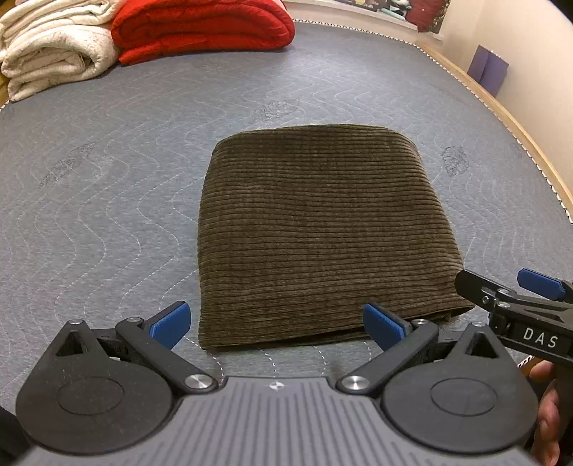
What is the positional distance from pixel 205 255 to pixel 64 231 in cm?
20.8

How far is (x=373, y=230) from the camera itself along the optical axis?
23.6 centimetres

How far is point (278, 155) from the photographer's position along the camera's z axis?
0.26 meters

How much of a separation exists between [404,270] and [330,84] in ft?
1.55

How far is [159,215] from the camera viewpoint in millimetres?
275

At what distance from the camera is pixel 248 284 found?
208mm

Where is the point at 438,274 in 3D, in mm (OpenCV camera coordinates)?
(141, 31, 217)

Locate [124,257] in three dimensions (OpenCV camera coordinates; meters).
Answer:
(-0.170, 0.017, 0.244)

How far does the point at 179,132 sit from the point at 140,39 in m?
0.55

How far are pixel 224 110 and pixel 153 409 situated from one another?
1.486 ft

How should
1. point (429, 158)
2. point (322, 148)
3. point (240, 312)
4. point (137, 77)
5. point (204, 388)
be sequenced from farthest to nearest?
point (137, 77) → point (429, 158) → point (322, 148) → point (240, 312) → point (204, 388)

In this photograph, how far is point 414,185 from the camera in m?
0.25

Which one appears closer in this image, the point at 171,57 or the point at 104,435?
the point at 104,435

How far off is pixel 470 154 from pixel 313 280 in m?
0.47

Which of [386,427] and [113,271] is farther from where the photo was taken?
[113,271]

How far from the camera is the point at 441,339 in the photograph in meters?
0.08

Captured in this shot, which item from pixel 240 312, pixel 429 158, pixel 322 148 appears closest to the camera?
pixel 240 312

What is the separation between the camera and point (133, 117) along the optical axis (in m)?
0.39

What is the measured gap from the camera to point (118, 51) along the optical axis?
1.800 ft

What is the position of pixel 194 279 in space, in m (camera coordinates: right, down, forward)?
(-0.086, 0.036, 0.242)

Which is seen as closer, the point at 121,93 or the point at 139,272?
the point at 139,272

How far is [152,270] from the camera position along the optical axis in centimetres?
24.1

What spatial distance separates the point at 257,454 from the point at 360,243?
20.7 centimetres
